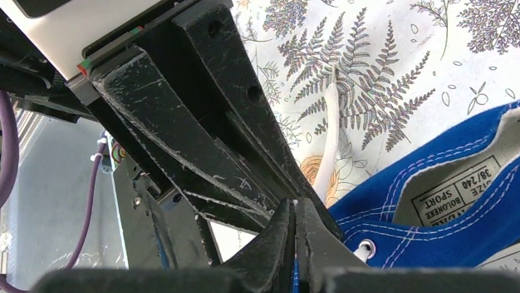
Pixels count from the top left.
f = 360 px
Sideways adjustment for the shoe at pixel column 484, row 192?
Right by 7.3 cm
